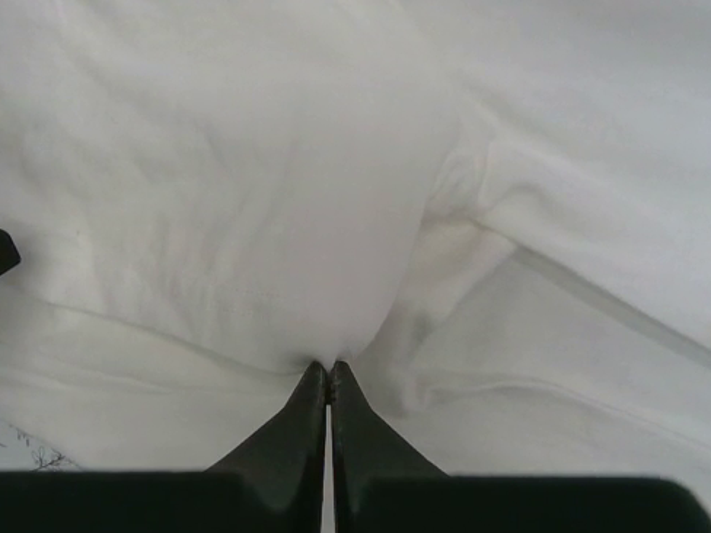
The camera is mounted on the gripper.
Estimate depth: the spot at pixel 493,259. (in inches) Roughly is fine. 7 in.
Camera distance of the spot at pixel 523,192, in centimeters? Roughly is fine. 18 cm.
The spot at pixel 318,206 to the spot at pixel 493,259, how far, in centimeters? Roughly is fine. 6 cm.
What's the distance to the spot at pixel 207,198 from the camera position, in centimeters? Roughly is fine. 20 cm.
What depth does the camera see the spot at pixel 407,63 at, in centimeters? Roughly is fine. 18 cm.
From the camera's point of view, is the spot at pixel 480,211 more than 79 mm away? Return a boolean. True
